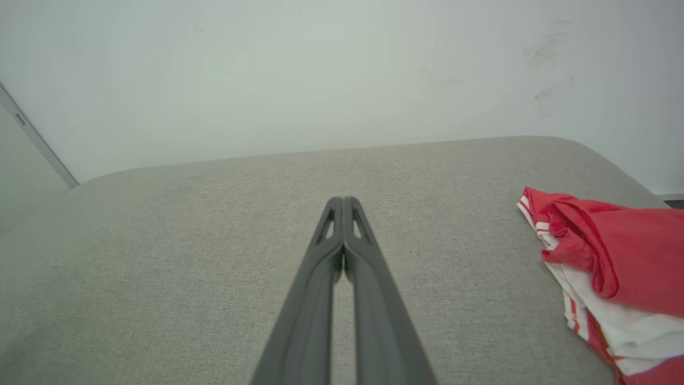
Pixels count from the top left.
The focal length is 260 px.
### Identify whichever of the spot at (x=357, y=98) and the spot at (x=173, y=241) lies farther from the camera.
The spot at (x=357, y=98)

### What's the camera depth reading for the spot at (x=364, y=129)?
Roughly 65.7 cm

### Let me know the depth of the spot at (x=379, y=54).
Roughly 55.9 cm

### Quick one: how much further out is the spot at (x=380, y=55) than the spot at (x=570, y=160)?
Roughly 18.0 cm

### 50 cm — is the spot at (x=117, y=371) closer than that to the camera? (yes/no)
Yes

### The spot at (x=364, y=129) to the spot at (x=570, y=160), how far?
Roughly 41.1 cm

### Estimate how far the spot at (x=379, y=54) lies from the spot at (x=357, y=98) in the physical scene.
Roughly 10.3 cm

